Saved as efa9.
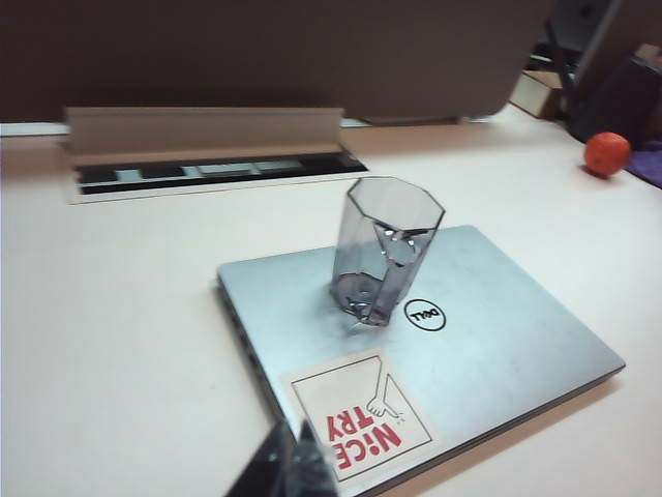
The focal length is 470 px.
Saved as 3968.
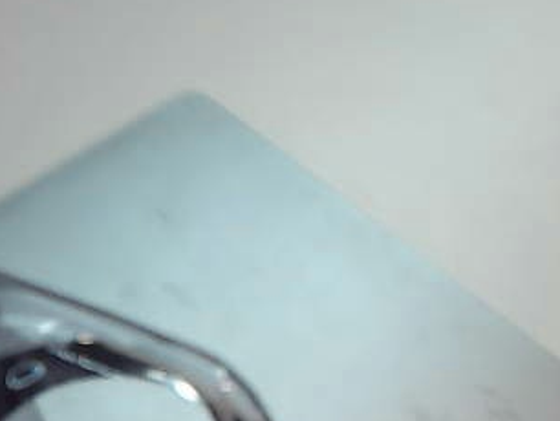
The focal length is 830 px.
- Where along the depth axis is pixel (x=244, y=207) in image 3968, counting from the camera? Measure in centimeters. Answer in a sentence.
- Measured from the camera, pixel (x=244, y=207) in image 3968 is 30.3 cm away.
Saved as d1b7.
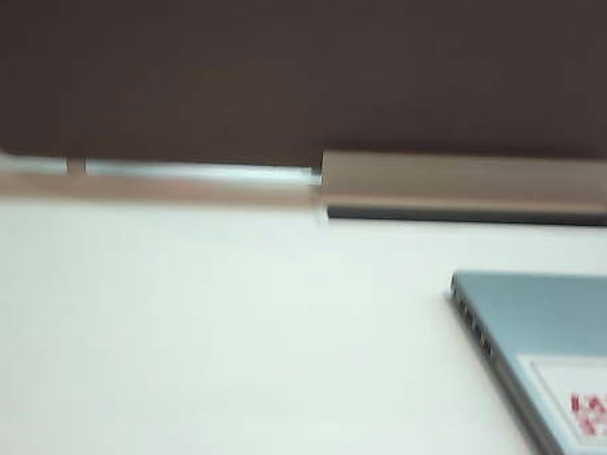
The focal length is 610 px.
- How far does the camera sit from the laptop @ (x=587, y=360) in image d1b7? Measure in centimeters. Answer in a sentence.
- Measured from the camera, the laptop @ (x=587, y=360) in image d1b7 is 42.0 cm away.
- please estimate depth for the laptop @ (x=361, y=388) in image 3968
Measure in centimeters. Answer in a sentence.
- The laptop @ (x=361, y=388) in image 3968 appears at a camera distance of 25.5 cm.
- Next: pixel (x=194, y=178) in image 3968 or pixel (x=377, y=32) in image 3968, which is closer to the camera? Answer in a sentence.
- Between pixel (x=194, y=178) in image 3968 and pixel (x=377, y=32) in image 3968, the one more in the foreground is pixel (x=194, y=178) in image 3968.
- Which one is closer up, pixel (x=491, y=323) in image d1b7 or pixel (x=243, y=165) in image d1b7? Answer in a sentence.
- Between pixel (x=491, y=323) in image d1b7 and pixel (x=243, y=165) in image d1b7, the one more in the foreground is pixel (x=491, y=323) in image d1b7.
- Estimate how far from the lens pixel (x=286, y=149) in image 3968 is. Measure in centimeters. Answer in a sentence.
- Pixel (x=286, y=149) in image 3968 sits 35.0 cm from the camera.
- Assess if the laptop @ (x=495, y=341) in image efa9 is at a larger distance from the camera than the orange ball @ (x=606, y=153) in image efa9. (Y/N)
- N
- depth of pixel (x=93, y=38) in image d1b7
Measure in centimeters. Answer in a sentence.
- Pixel (x=93, y=38) in image d1b7 has a depth from the camera of 71.7 cm.
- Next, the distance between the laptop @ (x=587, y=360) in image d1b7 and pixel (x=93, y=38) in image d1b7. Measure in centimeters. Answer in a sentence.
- The distance from the laptop @ (x=587, y=360) in image d1b7 to pixel (x=93, y=38) in image d1b7 is 61.6 cm.
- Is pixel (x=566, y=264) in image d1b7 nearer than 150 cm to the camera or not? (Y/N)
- Y
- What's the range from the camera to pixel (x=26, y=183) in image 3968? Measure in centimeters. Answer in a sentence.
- The camera is separated from pixel (x=26, y=183) in image 3968 by 33.6 cm.
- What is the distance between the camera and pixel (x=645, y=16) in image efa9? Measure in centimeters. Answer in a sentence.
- From where the picture was taken, pixel (x=645, y=16) in image efa9 is about 95.0 cm away.
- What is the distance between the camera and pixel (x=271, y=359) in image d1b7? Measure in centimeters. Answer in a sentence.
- The picture puts pixel (x=271, y=359) in image d1b7 at a depth of 42.8 cm.
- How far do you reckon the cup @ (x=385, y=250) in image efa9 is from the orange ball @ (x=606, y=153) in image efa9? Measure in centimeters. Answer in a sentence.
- The distance separating the cup @ (x=385, y=250) in image efa9 and the orange ball @ (x=606, y=153) in image efa9 is roughly 68.3 cm.
